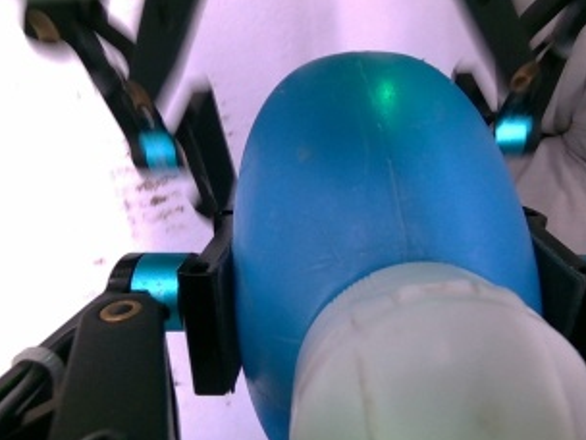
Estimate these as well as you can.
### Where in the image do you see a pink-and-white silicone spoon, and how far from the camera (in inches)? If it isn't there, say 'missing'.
missing

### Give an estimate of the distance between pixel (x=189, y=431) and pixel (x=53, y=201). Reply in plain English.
Pixel (x=189, y=431) and pixel (x=53, y=201) sit about 7.6 inches from each other.

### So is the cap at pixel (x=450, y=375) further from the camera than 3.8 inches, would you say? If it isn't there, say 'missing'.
No

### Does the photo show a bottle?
Yes

